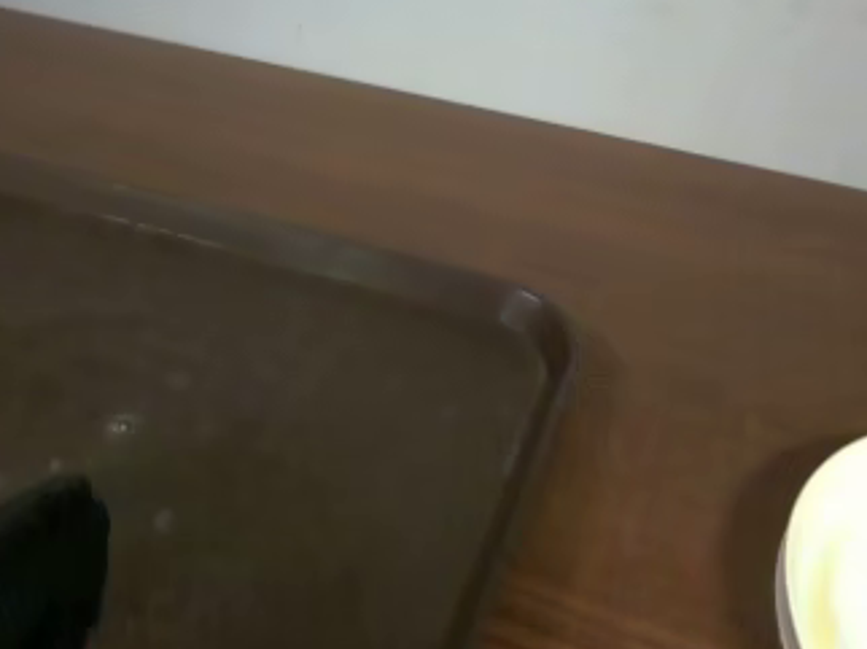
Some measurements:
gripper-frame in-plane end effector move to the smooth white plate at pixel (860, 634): 11.1 centimeters to the right, 17.2 centimeters down
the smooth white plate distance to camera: 28.1 centimeters
